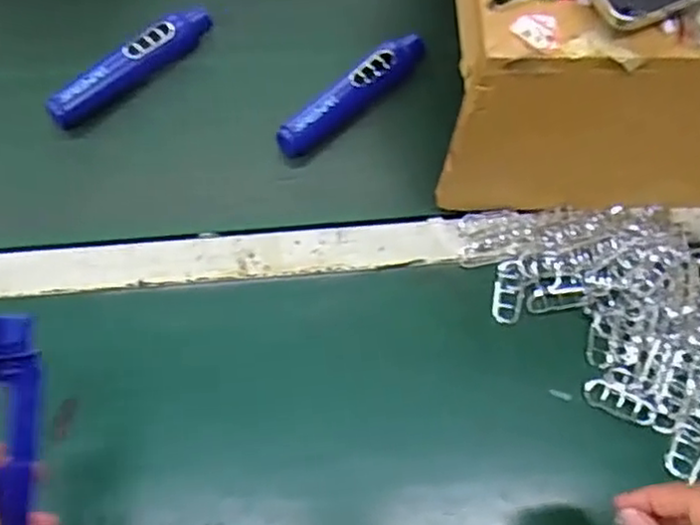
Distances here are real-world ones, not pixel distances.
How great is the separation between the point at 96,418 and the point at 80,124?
10.71 inches

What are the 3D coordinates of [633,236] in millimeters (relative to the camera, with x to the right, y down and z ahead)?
(239, -22, 586)

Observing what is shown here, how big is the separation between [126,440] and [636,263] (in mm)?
430

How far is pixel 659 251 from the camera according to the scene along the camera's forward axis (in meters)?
0.578

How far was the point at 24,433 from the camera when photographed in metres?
0.412

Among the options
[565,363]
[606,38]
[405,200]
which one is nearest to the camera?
[606,38]

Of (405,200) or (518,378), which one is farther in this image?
(405,200)

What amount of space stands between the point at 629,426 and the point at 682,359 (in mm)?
67

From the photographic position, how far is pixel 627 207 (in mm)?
620

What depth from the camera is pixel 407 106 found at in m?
0.758

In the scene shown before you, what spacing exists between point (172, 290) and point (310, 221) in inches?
12.34

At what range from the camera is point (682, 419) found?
0.537m

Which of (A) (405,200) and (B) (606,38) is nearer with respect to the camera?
(B) (606,38)

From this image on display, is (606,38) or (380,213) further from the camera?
(380,213)

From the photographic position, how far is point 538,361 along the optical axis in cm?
56.4

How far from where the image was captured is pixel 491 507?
0.530m

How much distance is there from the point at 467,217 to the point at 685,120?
0.606 feet

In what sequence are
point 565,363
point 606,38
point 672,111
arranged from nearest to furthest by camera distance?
point 606,38, point 672,111, point 565,363

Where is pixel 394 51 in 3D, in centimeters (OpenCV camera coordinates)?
(4.2, -20.0, 65.9)

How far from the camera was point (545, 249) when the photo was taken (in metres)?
0.589

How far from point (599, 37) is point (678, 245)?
0.777 ft

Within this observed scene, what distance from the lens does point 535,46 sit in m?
0.422

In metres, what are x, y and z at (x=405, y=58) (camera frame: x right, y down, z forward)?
(0.052, -0.193, 0.657)
